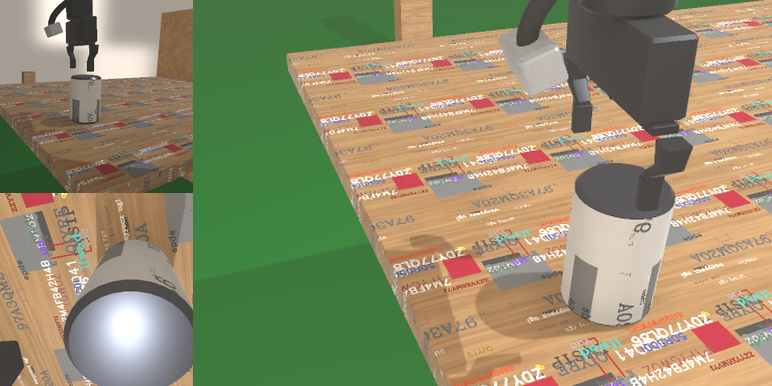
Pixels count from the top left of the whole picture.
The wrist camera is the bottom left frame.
I need to know: is the can located at (133, 322) over 8.2cm from the camera? True or false?

true

I need to know: is the spot at (166, 271) over 30cm from the camera? True or false?

false

I need to know: is the spot at (172, 315) over 16cm from the camera? True or false?

false

I need to know: is the spot at (64, 268) over 10cm from the camera? True or false?

true

I need to know: is the spot at (122, 213) over 10cm from the camera? True or false?

true

I need to know: is the spot at (113, 194) over 8cm from the camera? True or false?

true

Can you see whether the spot at (63, 314) or the spot at (87, 341) is farther from the camera?

spot at (63, 314)

Please give distance of the spot at (166, 271) from the spot at (64, 268). In centimetres, please. Leave out the unit.

12.0

